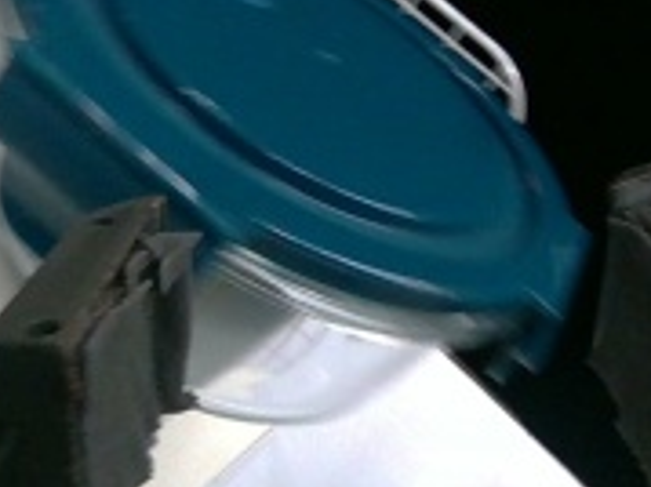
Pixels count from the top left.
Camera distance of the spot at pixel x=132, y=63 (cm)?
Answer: I'd estimate 15.1 cm.
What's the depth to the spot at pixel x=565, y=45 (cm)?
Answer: Roughly 119.5 cm from the viewpoint.
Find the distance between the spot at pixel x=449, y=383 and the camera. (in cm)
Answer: It's about 58.7 cm away.
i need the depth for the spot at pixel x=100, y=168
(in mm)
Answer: Maybe 134 mm.
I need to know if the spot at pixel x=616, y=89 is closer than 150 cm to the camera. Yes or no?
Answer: Yes.
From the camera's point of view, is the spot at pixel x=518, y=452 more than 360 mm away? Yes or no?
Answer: Yes.
